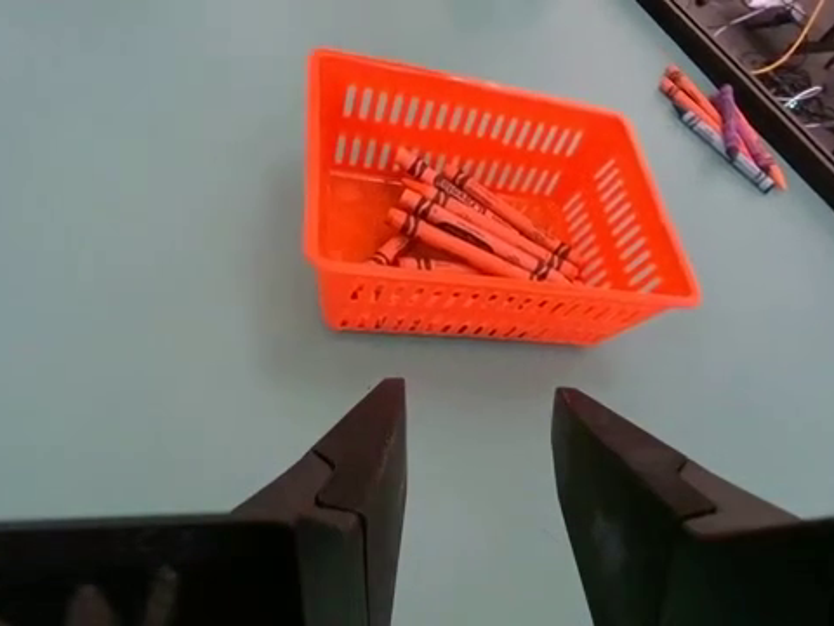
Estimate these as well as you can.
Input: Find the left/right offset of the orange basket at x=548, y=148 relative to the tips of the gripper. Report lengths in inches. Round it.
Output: 2 in right
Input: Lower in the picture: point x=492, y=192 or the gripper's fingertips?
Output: The gripper's fingertips
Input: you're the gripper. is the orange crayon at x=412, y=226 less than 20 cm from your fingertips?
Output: Yes
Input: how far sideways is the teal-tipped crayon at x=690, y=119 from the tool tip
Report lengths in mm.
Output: 169 mm right
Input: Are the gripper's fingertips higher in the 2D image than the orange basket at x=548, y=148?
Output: No
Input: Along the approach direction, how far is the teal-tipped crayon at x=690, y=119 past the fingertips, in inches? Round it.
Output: 13 in
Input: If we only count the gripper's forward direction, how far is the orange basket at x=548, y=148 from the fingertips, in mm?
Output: 191 mm
